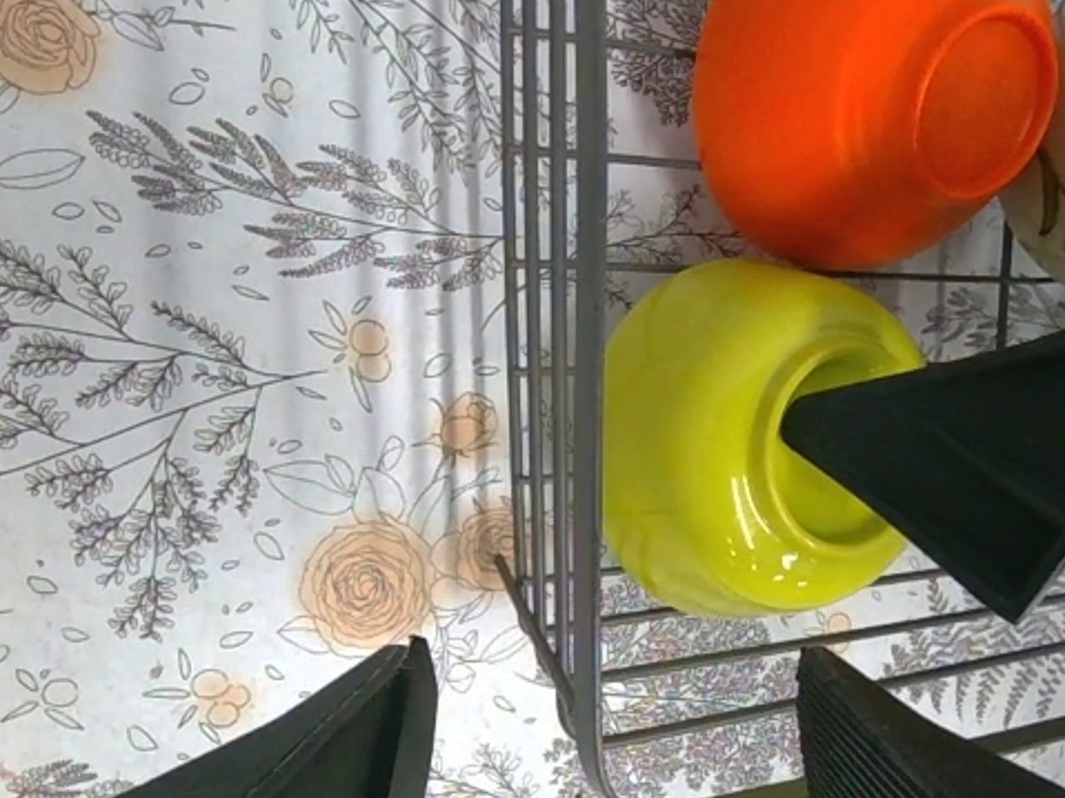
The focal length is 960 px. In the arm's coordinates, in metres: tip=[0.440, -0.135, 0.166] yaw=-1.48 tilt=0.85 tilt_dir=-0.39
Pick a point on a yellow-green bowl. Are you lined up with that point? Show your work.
Yellow-green bowl: pixel (745, 536)
Going straight down, the gripper lands at: (378, 532)
Error right in the picture ≈ 0.079 m
Error up in the picture ≈ 0.003 m
Picture right, in the arm's axes = (cos(yaw), sin(yaw)) = (cos(-1.48), sin(-1.48)) = (0.091, -0.996)
Picture up, in the arm's axes = (-sin(yaw), cos(yaw)) = (0.996, 0.091)
Move = error right * picture right + error up * picture up = 0.079 * (0.091, -0.996) + 0.003 * (0.996, 0.091) = (0.010, -0.078) m
Goal = tip + move = (0.440, -0.135) + (0.010, -0.078) = (0.450, -0.213) m
Length of the move = sqrt(0.010^2 + (-0.078)^2) = 0.079 m
Lined up (within 0.02 m)? 0.079 >= 0.02, so no
